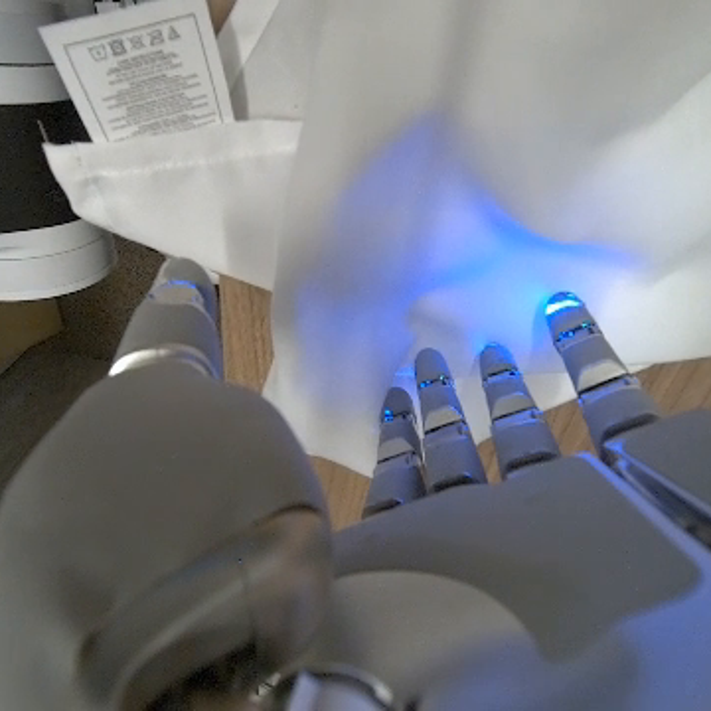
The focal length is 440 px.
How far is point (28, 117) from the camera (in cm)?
34.6
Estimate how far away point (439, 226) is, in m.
0.146
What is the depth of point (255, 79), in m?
0.170
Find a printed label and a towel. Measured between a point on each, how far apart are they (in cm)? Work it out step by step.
Printed label: pixel (135, 72), depth ~ 14.3 cm
Towel: pixel (555, 178), depth ~ 14.0 cm
Gap in the image plane ~ 14.0 cm
Depth gap = 14.3 - 14.0 = 0.3 cm
Distance = sqrt(gap in the image plane**2 + depth gap**2) = sqrt(14.0**2 + 0.3**2) = 14.0 cm
